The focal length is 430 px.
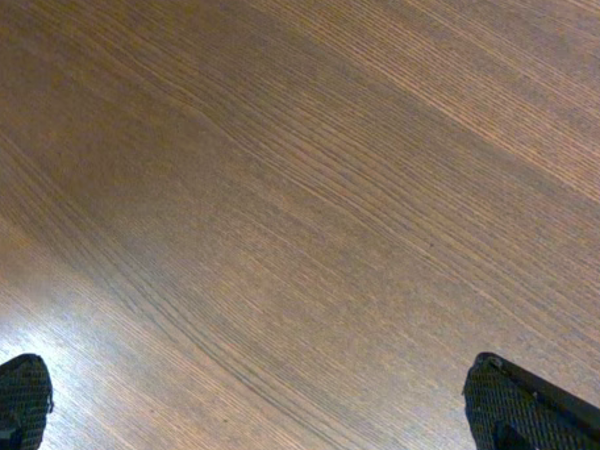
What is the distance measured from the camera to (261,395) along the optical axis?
35.2cm

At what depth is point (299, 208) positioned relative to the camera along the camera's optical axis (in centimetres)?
35.1

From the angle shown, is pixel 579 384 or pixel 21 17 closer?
pixel 579 384

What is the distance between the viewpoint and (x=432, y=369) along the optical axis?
33.9 cm

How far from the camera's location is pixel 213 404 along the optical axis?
0.36 m

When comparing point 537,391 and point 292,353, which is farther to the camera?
point 292,353

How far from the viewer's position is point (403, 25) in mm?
344

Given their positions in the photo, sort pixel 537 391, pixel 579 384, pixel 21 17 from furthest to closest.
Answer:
pixel 21 17 > pixel 579 384 > pixel 537 391

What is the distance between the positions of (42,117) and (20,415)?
1.232ft

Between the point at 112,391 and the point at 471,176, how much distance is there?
351 mm

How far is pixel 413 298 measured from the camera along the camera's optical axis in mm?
341

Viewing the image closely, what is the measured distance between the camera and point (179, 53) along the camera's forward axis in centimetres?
36.3

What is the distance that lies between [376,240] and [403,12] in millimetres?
182

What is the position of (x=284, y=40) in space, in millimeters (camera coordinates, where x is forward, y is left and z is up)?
(354, 13, 154)

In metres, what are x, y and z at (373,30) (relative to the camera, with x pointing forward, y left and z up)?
(0.347, -0.058, 0.155)

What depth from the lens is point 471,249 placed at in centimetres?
33.7

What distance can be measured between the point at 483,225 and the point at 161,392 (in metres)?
0.30

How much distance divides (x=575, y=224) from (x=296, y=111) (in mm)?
226

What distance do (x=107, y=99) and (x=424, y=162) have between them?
0.913 ft

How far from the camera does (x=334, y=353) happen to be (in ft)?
1.14

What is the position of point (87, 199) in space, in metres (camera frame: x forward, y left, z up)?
(0.370, 0.192, 0.023)

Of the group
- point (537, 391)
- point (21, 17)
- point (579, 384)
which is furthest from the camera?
point (21, 17)
